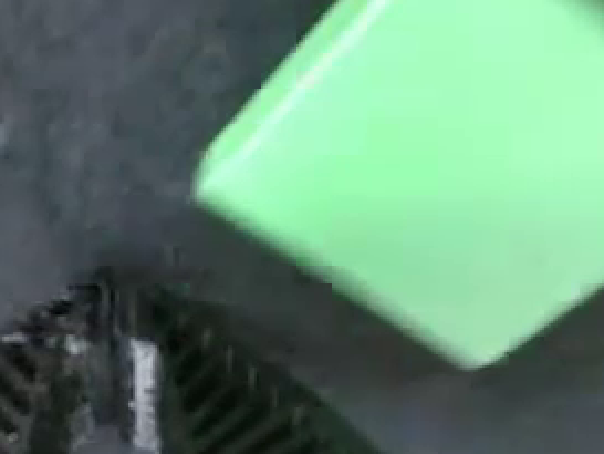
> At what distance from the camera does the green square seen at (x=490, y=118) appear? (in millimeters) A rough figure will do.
The estimated depth of the green square seen at (x=490, y=118) from the camera is 93 millimetres.
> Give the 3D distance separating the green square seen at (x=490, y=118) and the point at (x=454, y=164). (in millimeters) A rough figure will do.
The vector from the green square seen at (x=490, y=118) to the point at (x=454, y=164) has a length of 6 millimetres.
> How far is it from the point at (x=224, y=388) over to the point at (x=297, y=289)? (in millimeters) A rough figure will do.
The actual distance between the point at (x=224, y=388) and the point at (x=297, y=289) is close to 19 millimetres.
